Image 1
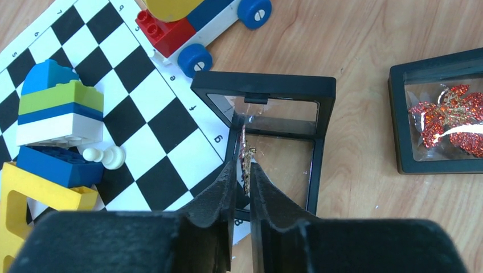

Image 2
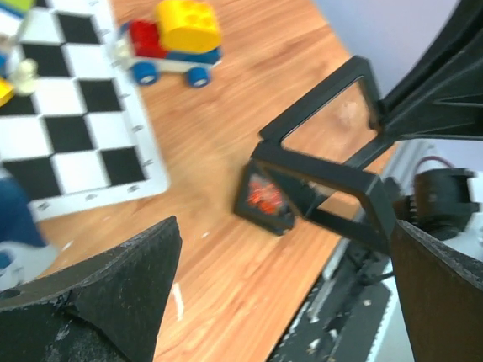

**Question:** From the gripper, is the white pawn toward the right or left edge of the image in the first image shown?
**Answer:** Left

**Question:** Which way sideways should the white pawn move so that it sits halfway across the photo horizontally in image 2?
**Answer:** Right

